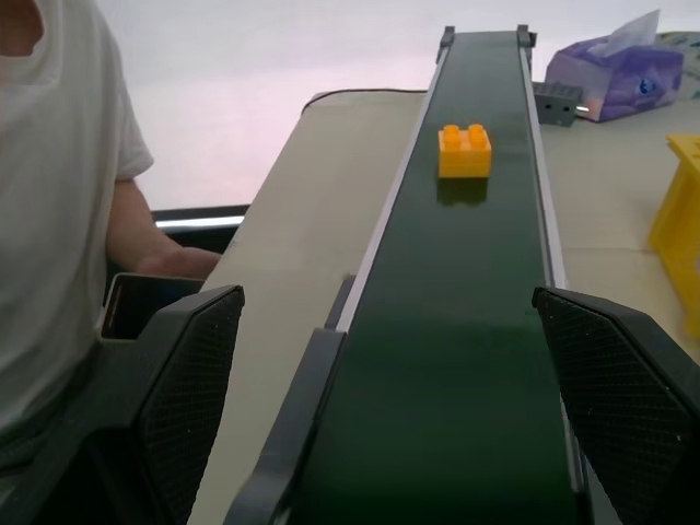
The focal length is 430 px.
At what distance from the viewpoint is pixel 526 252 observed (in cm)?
20.5

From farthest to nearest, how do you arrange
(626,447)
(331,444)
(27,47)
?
1. (27,47)
2. (331,444)
3. (626,447)

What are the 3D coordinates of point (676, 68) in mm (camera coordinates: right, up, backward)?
(364, 219, -475)

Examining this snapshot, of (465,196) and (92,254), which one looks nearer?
(465,196)

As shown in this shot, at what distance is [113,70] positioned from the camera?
0.560 meters

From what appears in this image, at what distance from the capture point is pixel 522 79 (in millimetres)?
412

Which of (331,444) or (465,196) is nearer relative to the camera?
(331,444)

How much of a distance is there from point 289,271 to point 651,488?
10.94 inches

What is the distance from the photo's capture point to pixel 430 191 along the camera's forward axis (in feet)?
0.835

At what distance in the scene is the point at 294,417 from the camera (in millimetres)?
140

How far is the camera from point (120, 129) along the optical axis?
604 millimetres

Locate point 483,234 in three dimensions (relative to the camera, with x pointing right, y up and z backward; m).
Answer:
(0.068, 0.015, -0.218)

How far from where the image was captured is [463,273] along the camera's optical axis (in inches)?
7.70

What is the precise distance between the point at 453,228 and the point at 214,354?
166 mm

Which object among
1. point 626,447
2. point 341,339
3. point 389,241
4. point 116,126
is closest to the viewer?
point 626,447

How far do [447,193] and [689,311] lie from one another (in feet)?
0.527

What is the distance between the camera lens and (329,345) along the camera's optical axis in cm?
16.5

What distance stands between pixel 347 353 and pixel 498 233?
0.105 metres

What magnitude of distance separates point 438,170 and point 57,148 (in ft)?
1.429

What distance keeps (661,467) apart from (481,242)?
158 mm

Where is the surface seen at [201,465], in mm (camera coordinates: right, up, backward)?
(-26, -35, -76)

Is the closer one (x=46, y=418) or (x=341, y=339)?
(x=341, y=339)

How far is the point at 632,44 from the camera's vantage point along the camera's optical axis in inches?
18.76
